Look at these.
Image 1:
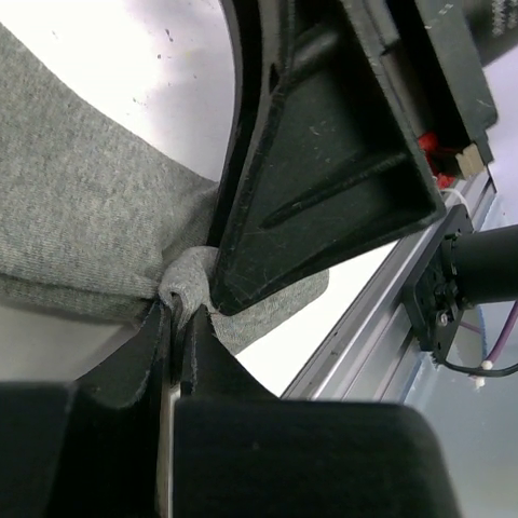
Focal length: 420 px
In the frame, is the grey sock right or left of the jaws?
left
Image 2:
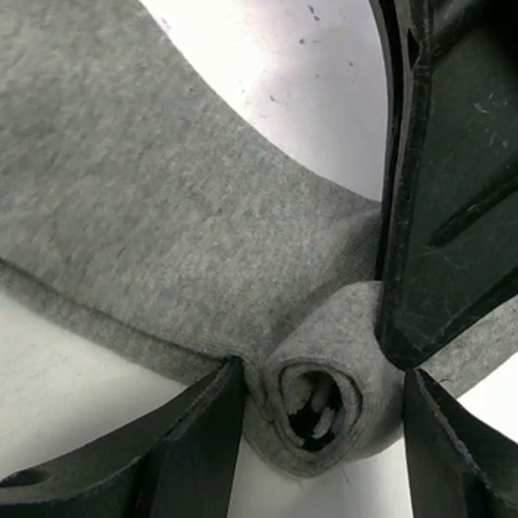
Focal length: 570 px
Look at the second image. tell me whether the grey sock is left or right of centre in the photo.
left
